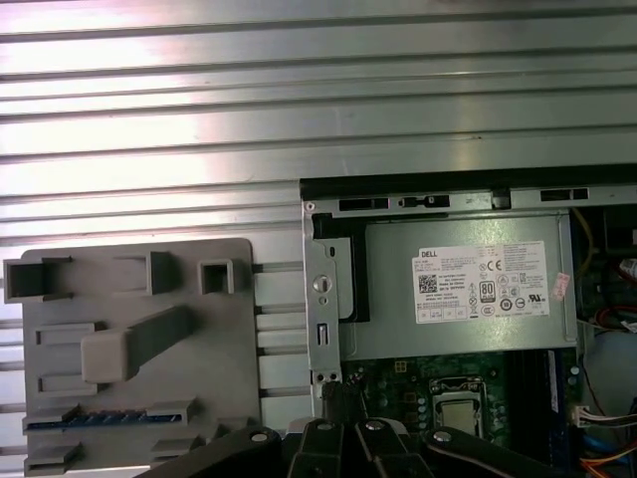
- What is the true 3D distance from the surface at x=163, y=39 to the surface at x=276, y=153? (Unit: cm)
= 16
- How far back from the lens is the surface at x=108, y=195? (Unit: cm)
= 38
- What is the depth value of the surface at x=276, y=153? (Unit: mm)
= 383
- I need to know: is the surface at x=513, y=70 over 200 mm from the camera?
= Yep.
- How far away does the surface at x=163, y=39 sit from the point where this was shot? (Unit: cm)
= 38
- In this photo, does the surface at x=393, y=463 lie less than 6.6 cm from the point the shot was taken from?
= Nope.
